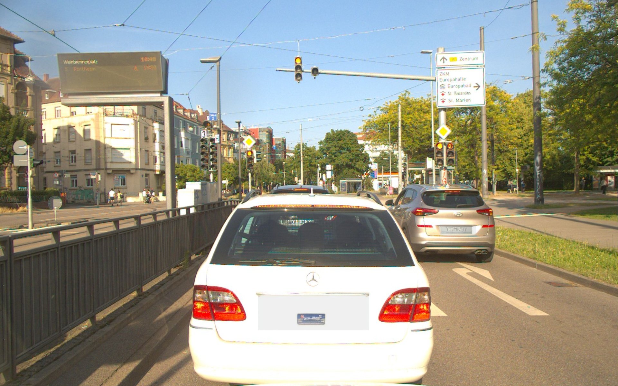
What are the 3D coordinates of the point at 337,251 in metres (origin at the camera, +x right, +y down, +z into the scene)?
(0.16, 0.41, 3.59)

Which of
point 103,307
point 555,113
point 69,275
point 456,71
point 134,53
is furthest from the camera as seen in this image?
point 555,113

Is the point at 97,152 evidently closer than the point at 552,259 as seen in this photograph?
No

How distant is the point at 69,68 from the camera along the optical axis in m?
8.33

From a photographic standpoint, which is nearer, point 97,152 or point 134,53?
point 134,53

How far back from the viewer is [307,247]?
3.34 meters

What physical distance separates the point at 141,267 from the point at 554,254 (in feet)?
28.0

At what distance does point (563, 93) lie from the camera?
2314cm

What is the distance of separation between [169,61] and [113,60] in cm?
89

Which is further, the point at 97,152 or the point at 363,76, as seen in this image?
the point at 97,152

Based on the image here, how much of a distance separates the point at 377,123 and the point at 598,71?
48568 millimetres

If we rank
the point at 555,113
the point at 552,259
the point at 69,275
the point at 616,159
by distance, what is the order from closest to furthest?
1. the point at 69,275
2. the point at 552,259
3. the point at 555,113
4. the point at 616,159

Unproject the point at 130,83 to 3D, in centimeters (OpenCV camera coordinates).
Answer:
(-296, -164, 839)

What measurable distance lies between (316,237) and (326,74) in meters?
16.4

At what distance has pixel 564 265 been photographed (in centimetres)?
972

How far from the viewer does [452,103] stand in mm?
19019

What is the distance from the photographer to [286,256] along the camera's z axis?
3362 millimetres

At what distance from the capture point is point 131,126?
74351mm

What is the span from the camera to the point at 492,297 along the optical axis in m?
7.55

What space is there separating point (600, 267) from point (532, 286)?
71.1 inches

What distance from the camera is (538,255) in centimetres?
1109

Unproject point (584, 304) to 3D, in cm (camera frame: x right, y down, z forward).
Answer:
(370, 150, 710)

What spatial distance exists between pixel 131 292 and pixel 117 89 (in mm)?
3779
